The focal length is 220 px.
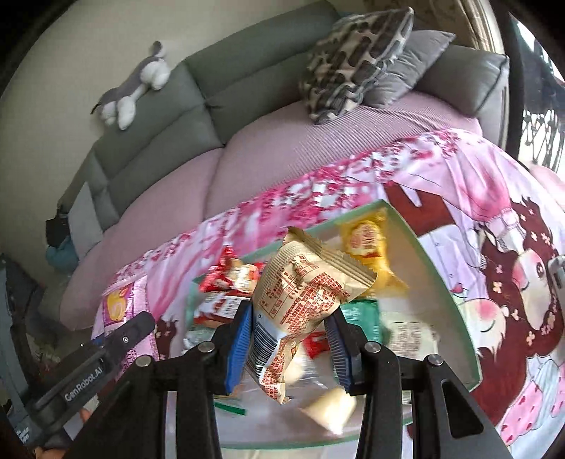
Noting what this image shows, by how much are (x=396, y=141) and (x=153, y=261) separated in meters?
0.589

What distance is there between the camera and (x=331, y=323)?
0.100 metres

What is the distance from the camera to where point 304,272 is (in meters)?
0.103

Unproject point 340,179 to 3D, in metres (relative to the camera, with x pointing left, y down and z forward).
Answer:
(-0.089, -0.113, 0.336)

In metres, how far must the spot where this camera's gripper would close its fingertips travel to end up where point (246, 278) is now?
0.124

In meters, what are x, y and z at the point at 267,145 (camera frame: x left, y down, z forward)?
(0.050, -0.270, 0.523)

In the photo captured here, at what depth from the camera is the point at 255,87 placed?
2.336 ft

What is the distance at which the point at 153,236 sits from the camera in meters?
0.557

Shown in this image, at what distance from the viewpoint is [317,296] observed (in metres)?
0.100

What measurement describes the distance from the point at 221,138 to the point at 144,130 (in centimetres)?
44.0

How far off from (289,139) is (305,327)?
0.491 metres

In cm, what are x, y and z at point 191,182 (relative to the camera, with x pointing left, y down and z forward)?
(33.3, -23.5, 68.5)

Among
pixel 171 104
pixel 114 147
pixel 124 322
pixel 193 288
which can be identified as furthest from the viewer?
pixel 114 147

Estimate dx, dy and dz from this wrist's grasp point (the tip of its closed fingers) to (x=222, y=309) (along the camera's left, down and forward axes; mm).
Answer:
(68, 26, 83)

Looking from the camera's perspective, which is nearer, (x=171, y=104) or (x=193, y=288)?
(x=193, y=288)

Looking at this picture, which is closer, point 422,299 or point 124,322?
point 124,322

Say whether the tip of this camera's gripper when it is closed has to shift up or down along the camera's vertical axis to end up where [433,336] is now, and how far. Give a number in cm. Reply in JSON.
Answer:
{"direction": "down", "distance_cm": 4.0}

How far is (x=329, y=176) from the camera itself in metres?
0.352

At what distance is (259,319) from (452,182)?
0.320 metres

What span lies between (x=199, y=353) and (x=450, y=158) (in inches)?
16.17

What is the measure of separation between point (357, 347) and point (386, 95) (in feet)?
1.872

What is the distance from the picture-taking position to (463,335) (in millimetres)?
127

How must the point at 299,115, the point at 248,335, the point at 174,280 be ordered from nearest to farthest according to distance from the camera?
the point at 248,335 → the point at 174,280 → the point at 299,115

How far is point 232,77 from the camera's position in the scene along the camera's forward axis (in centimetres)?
71.1

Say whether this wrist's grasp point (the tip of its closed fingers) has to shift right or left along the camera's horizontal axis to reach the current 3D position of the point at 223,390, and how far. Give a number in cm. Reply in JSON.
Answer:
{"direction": "left", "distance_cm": 2.3}

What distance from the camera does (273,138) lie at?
53.3 cm

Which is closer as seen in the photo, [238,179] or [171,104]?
[238,179]
